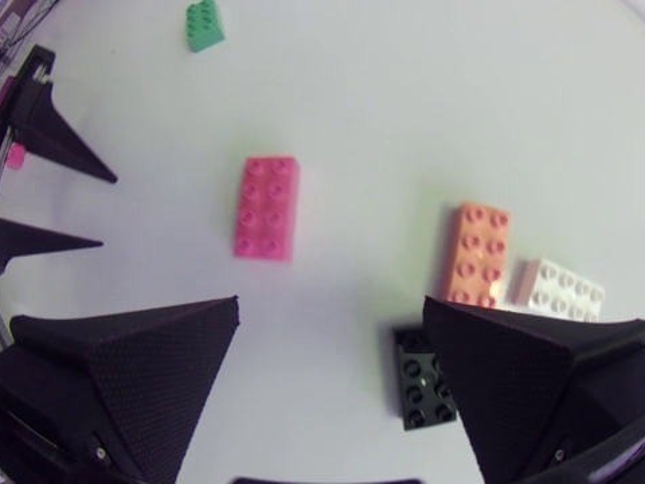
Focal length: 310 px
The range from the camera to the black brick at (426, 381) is 5.8 inches.
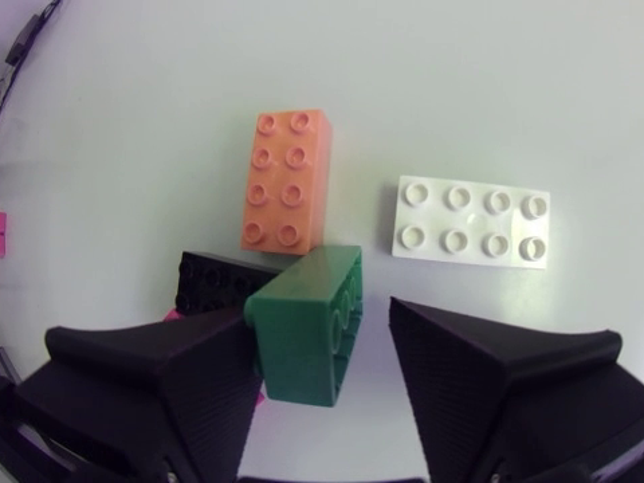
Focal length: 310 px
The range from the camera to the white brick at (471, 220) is 4.1 inches.
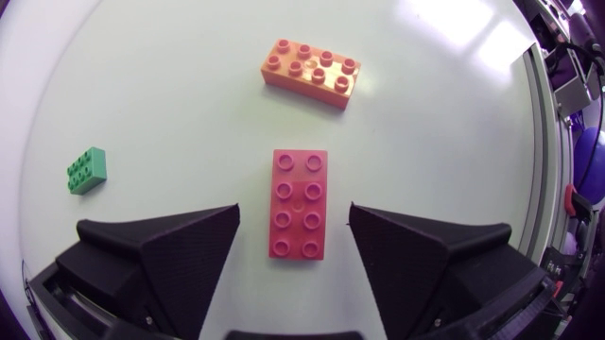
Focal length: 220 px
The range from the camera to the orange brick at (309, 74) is 5.2 inches.
